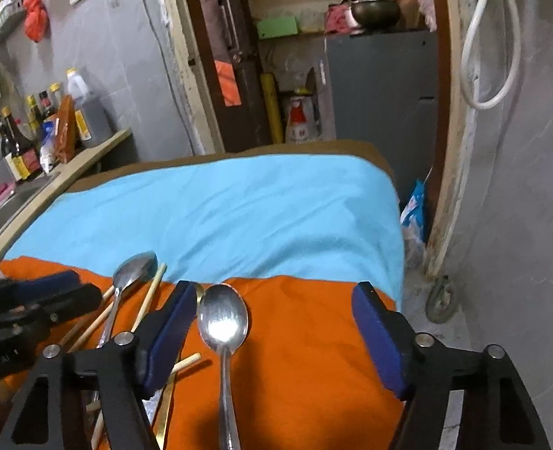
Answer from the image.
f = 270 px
depth from camera for the small silver spoon @ (223, 320)
Answer in cm. No need to be exact. Answer in JSON.
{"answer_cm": 16}
Given the large spoon @ (138, 267) and pixel (400, 177), return the one closer to the camera. Answer in JSON.
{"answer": "large spoon @ (138, 267)"}
What's the camera depth reading for pixel (158, 381)? Answer in cm. No need to be exact. Answer in JSON.
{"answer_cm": 7}
How far away from the viewer does pixel (247, 131) sit? Answer in cm. No need to be exact. Answer in JSON.
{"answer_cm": 142}
How far off is pixel (276, 437) from whoever took this picture? Answer in cm. No need to be exact. Answer in JSON.
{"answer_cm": 11}
depth of pixel (454, 149)
Answer in cm. No need to be exact. Answer in JSON.
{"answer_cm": 62}
Not the pixel distance, the real one: how far is pixel (454, 149) from the large spoon @ (138, 267)? Answer in cm. No need to be exact. Answer in JSON.
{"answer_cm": 79}
What's the depth to pixel (249, 375)? Answer in cm. No need to be exact. Answer in JSON.
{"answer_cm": 14}
